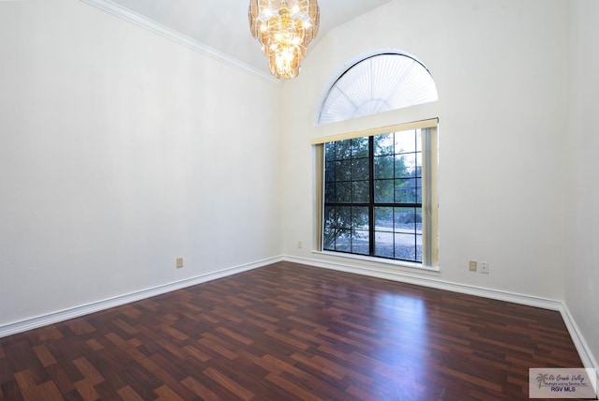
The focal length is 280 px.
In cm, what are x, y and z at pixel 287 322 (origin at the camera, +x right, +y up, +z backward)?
(-11, -108, -247)

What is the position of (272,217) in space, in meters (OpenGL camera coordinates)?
(-0.46, -0.30, -4.76)

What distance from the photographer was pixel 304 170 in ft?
15.3

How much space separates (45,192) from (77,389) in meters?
1.75

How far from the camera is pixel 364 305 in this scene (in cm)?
283

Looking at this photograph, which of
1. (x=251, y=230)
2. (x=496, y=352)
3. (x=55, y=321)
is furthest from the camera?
(x=251, y=230)

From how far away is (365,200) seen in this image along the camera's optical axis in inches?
165

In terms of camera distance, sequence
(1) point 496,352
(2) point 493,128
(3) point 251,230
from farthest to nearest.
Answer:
(3) point 251,230
(2) point 493,128
(1) point 496,352

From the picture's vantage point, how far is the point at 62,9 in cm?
258

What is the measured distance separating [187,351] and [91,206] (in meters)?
1.78

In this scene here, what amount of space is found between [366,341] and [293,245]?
2776mm

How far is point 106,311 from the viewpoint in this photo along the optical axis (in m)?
2.77

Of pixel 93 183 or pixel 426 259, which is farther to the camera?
pixel 426 259

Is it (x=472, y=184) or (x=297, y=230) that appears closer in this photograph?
(x=472, y=184)

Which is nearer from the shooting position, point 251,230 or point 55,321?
point 55,321

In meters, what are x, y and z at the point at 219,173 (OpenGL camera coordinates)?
(-1.13, 0.38, -3.95)

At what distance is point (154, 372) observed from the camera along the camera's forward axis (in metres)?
1.78

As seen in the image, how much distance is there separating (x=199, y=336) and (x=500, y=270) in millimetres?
3029

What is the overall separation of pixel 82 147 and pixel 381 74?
372cm

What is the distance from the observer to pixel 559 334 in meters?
2.21

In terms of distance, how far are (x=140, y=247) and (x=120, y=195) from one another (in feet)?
2.02

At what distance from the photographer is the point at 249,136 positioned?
14.4ft

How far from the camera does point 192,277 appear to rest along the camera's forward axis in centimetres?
361
